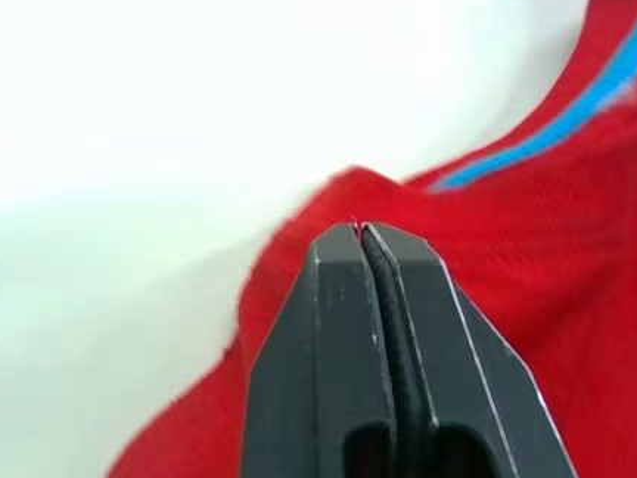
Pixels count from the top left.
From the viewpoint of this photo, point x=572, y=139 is 13 cm away.
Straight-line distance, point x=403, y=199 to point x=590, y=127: 5 cm.
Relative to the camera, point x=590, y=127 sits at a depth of 13 cm.
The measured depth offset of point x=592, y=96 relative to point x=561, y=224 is 2 cm.
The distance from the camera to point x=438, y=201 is 12 cm.
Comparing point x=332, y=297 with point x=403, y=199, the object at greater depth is point x=403, y=199.
